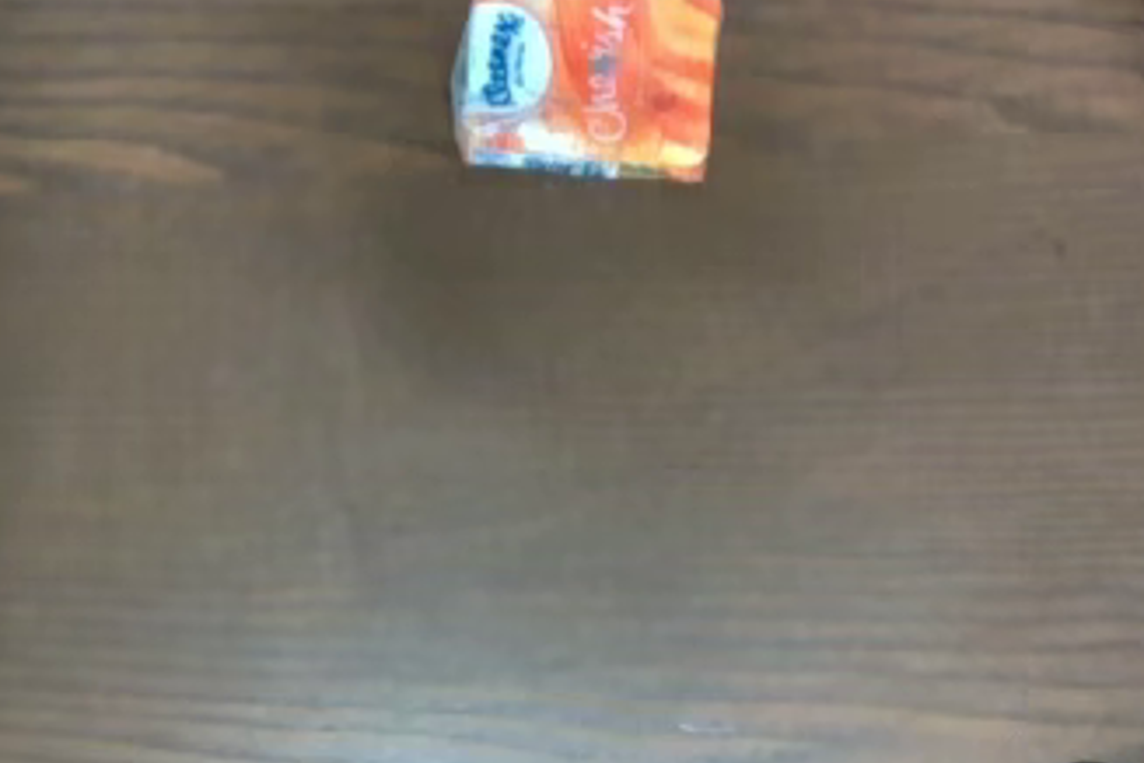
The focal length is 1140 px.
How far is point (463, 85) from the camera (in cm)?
33.1
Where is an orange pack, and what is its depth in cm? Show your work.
Position in the image: (589, 54)
Edges: (460, 66), (711, 86)
Span in pixels = sqrt((711 - 460)**2 + (86 - 66)**2) = 252 px
Physical span ~ 7.2 cm
Distance = focal length * physical span / span in pixels = 1140 * 7.2 / 252 = 32.6 cm
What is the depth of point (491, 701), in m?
0.34
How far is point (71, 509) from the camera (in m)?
0.35
